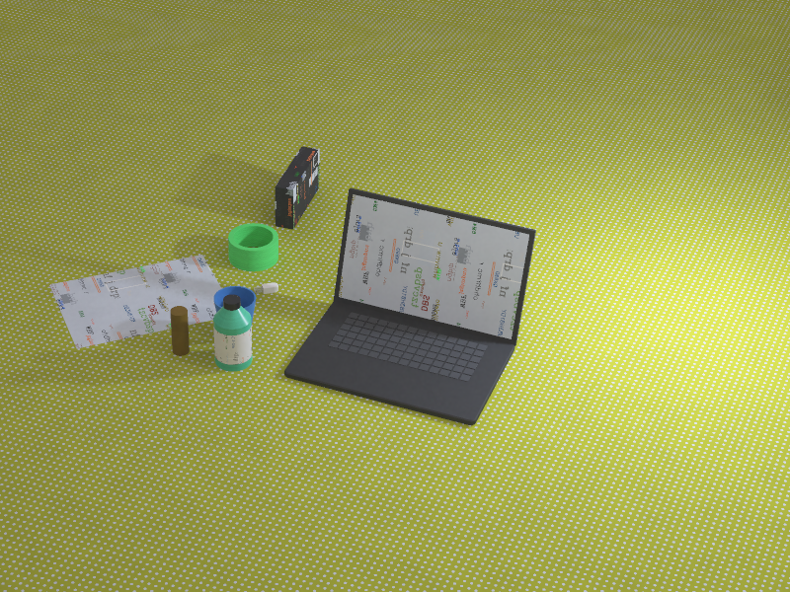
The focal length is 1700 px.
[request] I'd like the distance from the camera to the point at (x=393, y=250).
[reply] The depth is 3.08 metres.
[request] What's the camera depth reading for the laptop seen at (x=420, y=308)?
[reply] Roughly 3.09 metres from the viewpoint.
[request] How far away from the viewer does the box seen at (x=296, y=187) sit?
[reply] Estimated at 3.32 metres.
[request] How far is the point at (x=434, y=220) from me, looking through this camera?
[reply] About 3.04 metres from the camera.
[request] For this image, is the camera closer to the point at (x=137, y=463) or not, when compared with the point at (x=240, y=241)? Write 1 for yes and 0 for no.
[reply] 1
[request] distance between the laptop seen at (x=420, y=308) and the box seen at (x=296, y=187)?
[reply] I'd say 0.40 metres.
